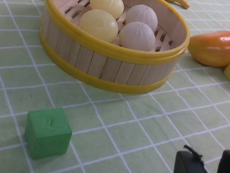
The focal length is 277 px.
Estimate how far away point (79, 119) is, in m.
0.324
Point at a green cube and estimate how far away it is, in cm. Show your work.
Position in the image: (48, 136)
Endpoints: (43, 109), (52, 156)
Apparent span = sqrt((52 - 43)^2 + (156 - 109)^2) = 48 px
Real span: about 4.7 cm
Depth = focal length * real span / apparent span = 277 * 4.7 / 48 = 27.1 cm
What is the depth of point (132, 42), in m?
0.393
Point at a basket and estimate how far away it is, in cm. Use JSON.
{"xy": [116, 64], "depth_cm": 34.7}
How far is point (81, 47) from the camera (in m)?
0.346
